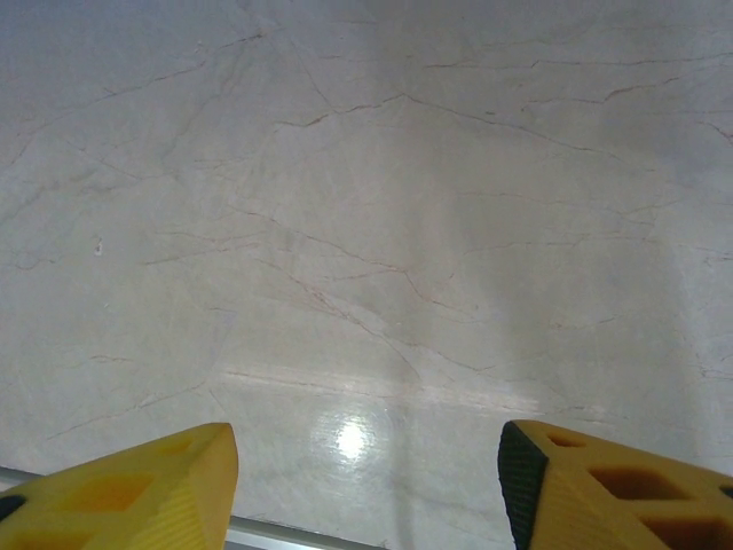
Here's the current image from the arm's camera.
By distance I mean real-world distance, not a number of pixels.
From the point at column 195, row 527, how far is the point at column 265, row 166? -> Looks like 19.8 cm.
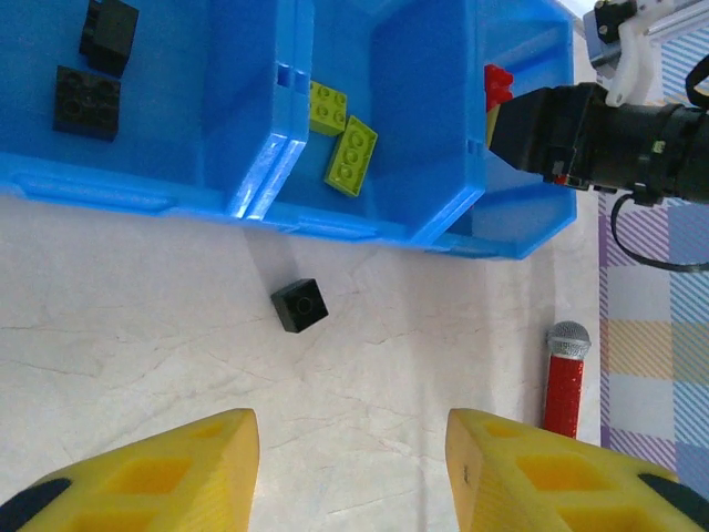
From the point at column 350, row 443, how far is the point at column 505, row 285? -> Looks like 27.4 cm.
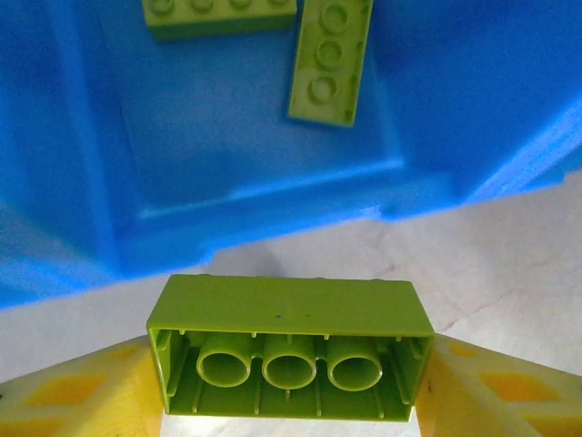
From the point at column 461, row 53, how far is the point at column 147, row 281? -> Looks like 16.8 cm.
